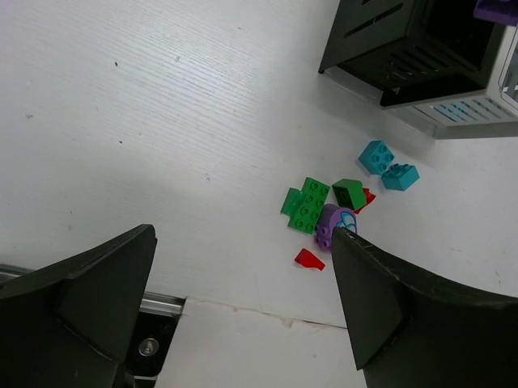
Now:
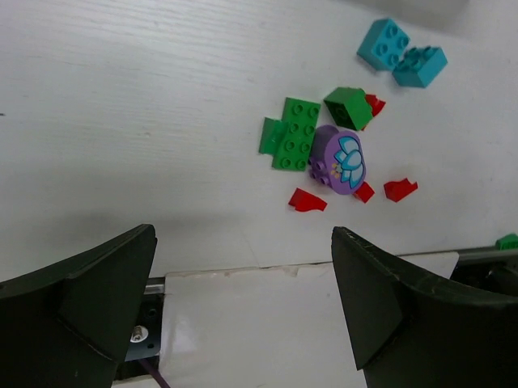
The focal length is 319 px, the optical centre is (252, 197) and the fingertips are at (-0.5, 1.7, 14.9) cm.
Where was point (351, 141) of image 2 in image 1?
[350, 216]
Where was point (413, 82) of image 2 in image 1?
[395, 186]
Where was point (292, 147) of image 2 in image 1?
[306, 213]
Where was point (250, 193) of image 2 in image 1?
[267, 243]
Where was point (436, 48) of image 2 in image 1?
[412, 166]
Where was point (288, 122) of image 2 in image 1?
[306, 193]
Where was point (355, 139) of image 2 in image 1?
[353, 216]
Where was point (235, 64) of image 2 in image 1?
[277, 146]
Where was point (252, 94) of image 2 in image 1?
[285, 169]
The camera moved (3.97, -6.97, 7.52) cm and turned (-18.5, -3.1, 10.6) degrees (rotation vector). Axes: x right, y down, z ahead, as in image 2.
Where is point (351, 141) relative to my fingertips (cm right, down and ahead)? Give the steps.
Same point in image 1: (350, 216)
Lens distortion: small
Corrected for the turn = (350, 216) rotated by (18.5, 3.1, -10.6) degrees = (366, 89)
Shift in y = 89 - 141 = -52 px
Pixels from centre = 89 - 197 = -108 px
Depth = (focal length * move down - pixels from centre * move ahead) / shift = (319 * (-6.97) - (-108) * 7.52) / (-52) = (-2223.43 - (-812.16)) / (-52) = -1411.27 / (-52) = 27.1 cm
Right of the camera = (x - centre x) * depth / focal length = (351 - 252) * 27.1 / 319 = 8.4 cm
Down from the camera = (y - centre y) * depth / focal length = (141 - 197) * 27.1 / 319 = -4.8 cm
From the fingertips = (right, down, depth) - fingertips = (8.4, -4.8, 27.1) - (-0.5, 1.7, 14.9) = (8.9, -6.5, 12.2) cm
Between the fingers? no
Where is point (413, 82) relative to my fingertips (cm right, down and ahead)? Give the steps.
Same point in image 1: (395, 186)
Lens distortion: small
Corrected for the turn = (395, 186) rotated by (18.5, 3.1, -10.6) degrees = (414, 45)
Shift in y = 45 - 82 = -37 px
Pixels from centre = 45 - 197 = -152 px
Depth = (focal length * move down - pixels from centre * move ahead) / shift = (319 * (-6.97) - (-152) * 7.52) / (-37) = (-2223.43 - (-1143.04)) / (-37) = -1080.39 / (-37) = 29.2 cm
Right of the camera ≈ 14.9 cm
Down from the camera ≈ -10.6 cm
From the fingertips = (right, down, depth) - fingertips = (14.9, -10.6, 29.2) - (-0.5, 1.7, 14.9) = (15.4, -12.3, 14.3) cm
Between the fingers? no
